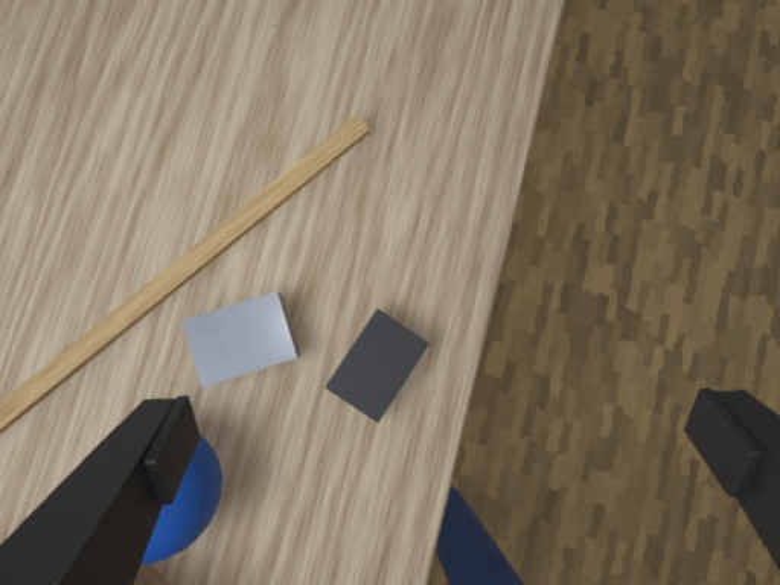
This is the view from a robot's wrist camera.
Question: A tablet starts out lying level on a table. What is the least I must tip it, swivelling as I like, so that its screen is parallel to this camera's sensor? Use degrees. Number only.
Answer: 7

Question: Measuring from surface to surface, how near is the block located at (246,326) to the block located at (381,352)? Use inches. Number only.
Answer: 0.9

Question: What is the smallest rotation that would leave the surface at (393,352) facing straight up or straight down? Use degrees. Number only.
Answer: 0

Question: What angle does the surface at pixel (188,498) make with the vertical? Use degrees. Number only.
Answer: 42

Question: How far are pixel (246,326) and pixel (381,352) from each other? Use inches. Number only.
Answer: 3.1

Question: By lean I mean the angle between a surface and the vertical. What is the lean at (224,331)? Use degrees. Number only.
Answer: 90

